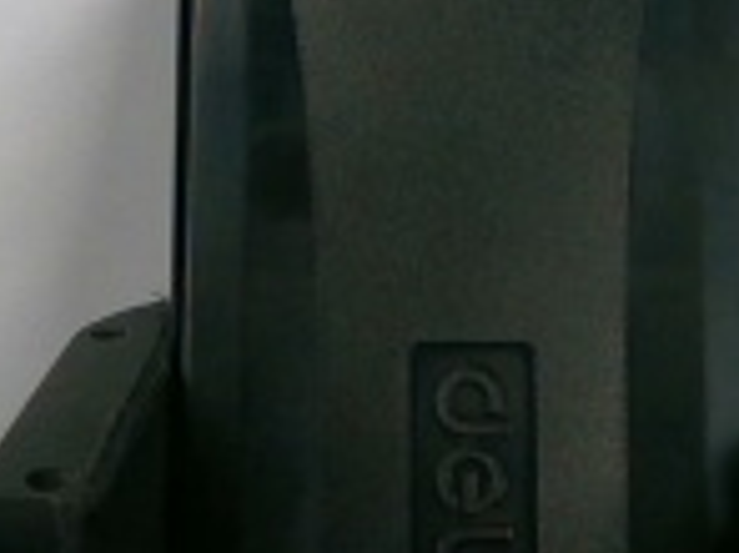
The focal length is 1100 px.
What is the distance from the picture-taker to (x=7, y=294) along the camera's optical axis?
0.437ft

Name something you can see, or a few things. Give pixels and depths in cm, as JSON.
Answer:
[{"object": "black rectangular plastic eraser", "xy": [470, 319], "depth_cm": 8.0}]

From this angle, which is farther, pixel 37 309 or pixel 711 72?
pixel 37 309

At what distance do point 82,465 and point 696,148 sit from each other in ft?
0.161

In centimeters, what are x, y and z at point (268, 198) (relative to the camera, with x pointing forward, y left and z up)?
(8.2, 0.7, 0.6)

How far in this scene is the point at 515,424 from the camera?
79 millimetres

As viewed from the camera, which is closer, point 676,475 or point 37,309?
point 676,475

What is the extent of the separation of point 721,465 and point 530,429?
14 mm

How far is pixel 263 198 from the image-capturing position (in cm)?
8.2

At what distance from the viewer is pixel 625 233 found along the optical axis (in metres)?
0.081

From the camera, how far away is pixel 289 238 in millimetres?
81

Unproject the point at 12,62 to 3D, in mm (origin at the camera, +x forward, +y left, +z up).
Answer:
(137, 45, 27)

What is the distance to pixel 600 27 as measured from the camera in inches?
3.24

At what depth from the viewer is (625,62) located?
82 millimetres

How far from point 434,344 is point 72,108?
0.074 m

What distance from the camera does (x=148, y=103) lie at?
13.4 cm
